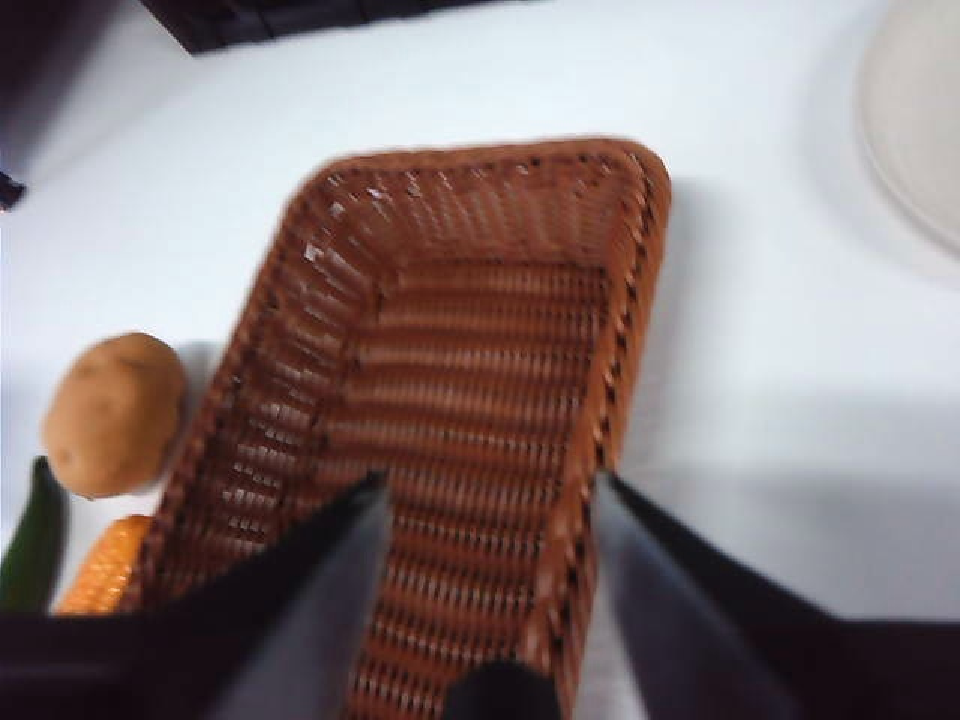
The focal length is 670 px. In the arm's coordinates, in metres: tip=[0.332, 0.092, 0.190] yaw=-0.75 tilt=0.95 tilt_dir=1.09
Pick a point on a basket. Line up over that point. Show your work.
Basket: pixel (452, 405)
Going straight down, the gripper lands at: (632, 623)
Offset right in the picture: about -0.076 m
Offset up in the picture: about 0.101 m
Picture right, in the arm's axes = (cos(yaw), sin(yaw)) = (cos(-0.75), sin(-0.75)) = (0.732, -0.682)
Picture up, in the arm's axes = (-sin(yaw), cos(yaw)) = (0.682, 0.732)
Move = offset right * picture right + offset up * picture up = -0.076 * (0.732, -0.682) + 0.101 * (0.682, 0.732) = (0.013, 0.126) m
Target = tip + move = (0.332, 0.092) + (0.013, 0.126) = (0.345, 0.218) m
Distance to move = sqrt(0.013^2 + 0.126^2) = 0.127 m
Lined up before moving (within 0.02 m)? 0.127 >= 0.02, so no
